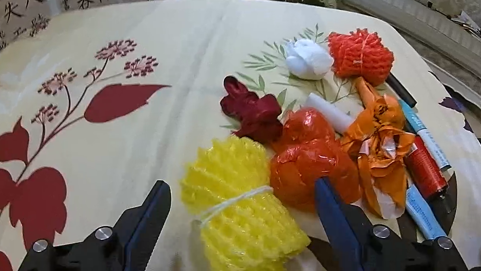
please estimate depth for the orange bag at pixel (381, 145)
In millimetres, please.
Roughly 127 millimetres

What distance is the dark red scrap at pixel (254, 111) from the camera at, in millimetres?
Roughly 163 millimetres

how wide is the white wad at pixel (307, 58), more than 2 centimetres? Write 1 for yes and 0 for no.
1

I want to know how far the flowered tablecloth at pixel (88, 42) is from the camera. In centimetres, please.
Roughly 29.0 centimetres

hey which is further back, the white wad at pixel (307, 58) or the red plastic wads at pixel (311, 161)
The white wad

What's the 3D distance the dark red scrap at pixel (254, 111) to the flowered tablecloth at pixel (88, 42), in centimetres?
Roughly 28.7 centimetres

